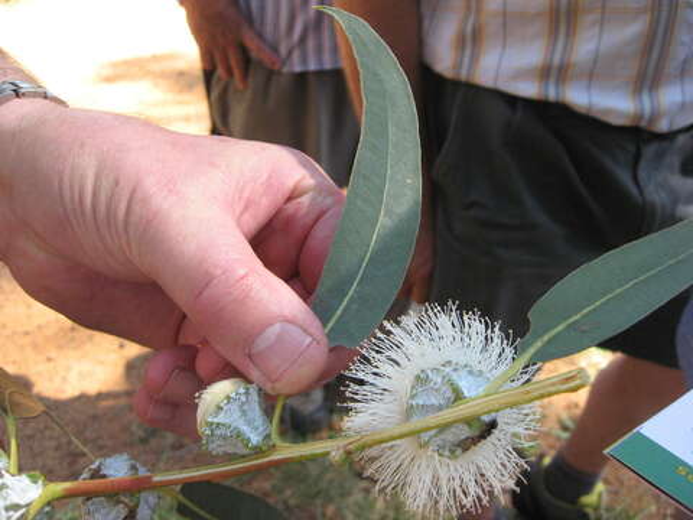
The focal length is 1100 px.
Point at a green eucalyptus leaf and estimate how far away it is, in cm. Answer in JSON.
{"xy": [374, 198], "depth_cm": 30.6}
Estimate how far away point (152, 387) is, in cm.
37.6
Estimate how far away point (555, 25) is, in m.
0.437
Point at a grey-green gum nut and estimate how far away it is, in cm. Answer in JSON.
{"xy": [443, 397], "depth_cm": 28.7}
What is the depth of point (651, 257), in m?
0.295
